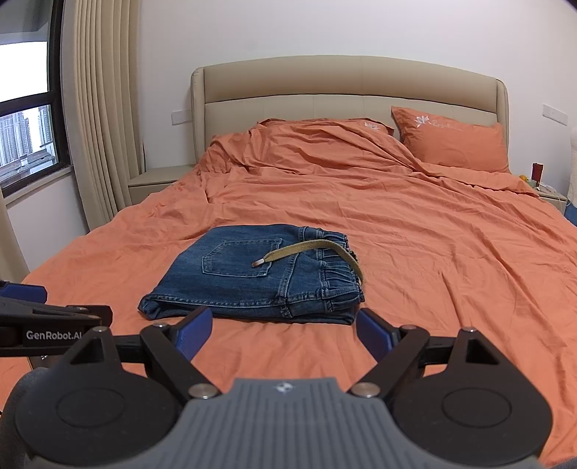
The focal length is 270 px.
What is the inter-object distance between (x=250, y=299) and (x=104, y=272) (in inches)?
13.45

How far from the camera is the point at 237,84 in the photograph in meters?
1.447

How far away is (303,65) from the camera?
1.360 meters

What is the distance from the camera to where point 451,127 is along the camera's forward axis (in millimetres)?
1188

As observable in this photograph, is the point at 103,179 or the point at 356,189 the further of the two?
the point at 103,179

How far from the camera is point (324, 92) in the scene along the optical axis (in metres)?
1.410

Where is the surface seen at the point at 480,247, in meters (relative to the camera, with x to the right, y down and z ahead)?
(0.461, 0.027, 0.544)

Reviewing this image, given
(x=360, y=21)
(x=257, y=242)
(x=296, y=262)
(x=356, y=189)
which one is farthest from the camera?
(x=360, y=21)

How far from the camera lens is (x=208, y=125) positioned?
1.543 metres

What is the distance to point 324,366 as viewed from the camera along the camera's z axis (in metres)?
0.303

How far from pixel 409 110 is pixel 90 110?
176.4 centimetres

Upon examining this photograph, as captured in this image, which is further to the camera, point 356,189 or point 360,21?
point 360,21

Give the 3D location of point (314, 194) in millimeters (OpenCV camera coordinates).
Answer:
(83, -129, 876)

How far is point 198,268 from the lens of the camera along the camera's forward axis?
468 millimetres

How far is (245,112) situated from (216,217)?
3.449 feet

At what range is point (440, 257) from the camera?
52.1 cm

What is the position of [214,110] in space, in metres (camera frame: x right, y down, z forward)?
(-0.451, -0.762, 1.520)

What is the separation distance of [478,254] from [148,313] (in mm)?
684

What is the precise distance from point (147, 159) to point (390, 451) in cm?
216.8

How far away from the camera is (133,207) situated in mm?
835

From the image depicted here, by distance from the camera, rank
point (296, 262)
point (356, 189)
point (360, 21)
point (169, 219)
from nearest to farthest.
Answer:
point (296, 262) → point (169, 219) → point (356, 189) → point (360, 21)

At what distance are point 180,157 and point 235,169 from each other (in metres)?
0.907

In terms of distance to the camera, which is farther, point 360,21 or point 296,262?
point 360,21
